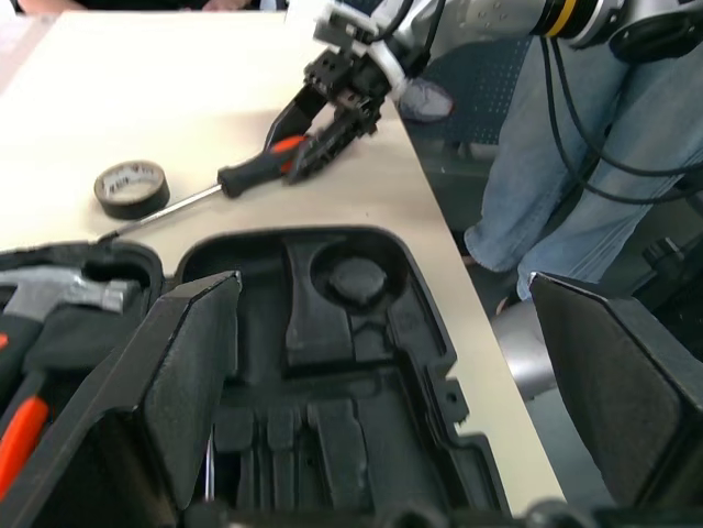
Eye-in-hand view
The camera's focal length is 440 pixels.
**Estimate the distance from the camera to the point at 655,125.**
The point at 655,125 sits about 65.0 cm away.

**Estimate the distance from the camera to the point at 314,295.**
The point at 314,295 sits about 24.1 cm away.

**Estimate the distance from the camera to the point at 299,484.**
The point at 299,484 sits about 18.2 cm away.

